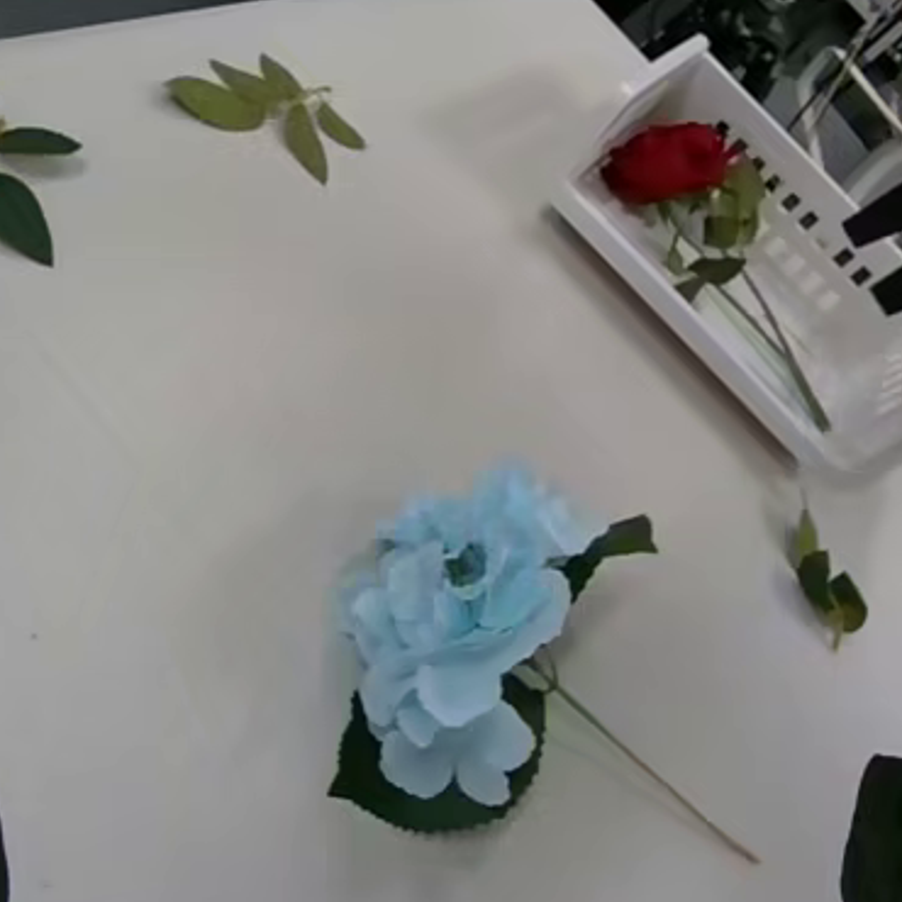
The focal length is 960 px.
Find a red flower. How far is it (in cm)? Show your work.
Position in the image: (669, 162)
Opposite edges: (661, 125), (676, 199)
Span in the image = sqrt((676 - 661)^2 + (199 - 125)^2) = 76 px
Physical span: about 6.9 cm
Distance from the camera = focal length * physical span / span in the image = 960 * 6.9 / 76 = 87.2 cm
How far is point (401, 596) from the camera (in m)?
0.441
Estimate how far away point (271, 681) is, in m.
0.428
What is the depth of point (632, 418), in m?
0.704
